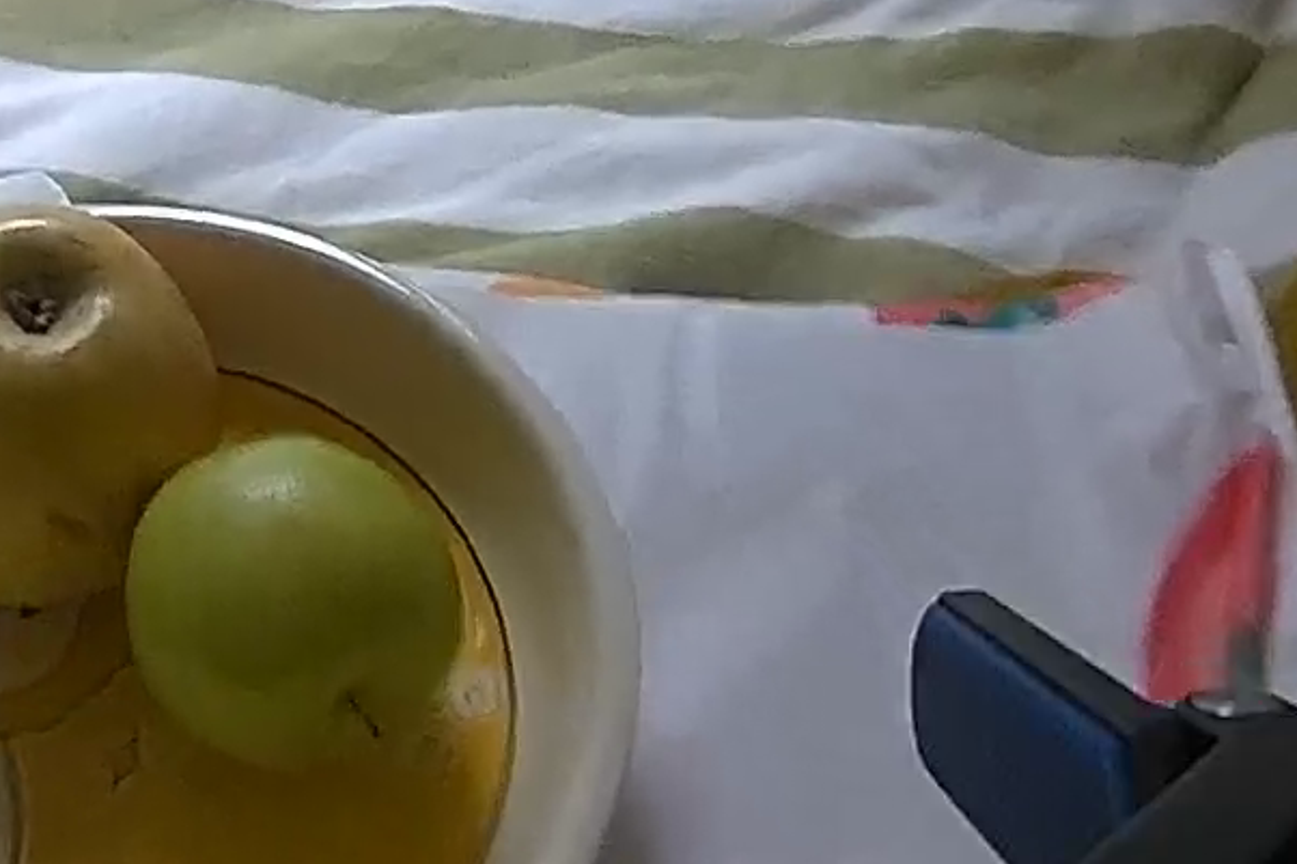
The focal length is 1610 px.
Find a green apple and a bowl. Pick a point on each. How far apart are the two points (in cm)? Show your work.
Green apple: at (291, 602), depth ≈ 24.4 cm
Bowl: at (584, 544), depth ≈ 26.7 cm
Difference across the image ≈ 4.8 cm
Depth difference = 26.7 − 24.4 = 2.3 cm
Total distance = √(difference across the image² + depth difference²) = √(4.8² + 2.3²) = 5.3 cm
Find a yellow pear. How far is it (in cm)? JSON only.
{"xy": [24, 403], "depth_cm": 26.1}
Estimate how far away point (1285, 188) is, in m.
0.593
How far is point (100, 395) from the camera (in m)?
0.265
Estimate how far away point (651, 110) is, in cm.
67.2
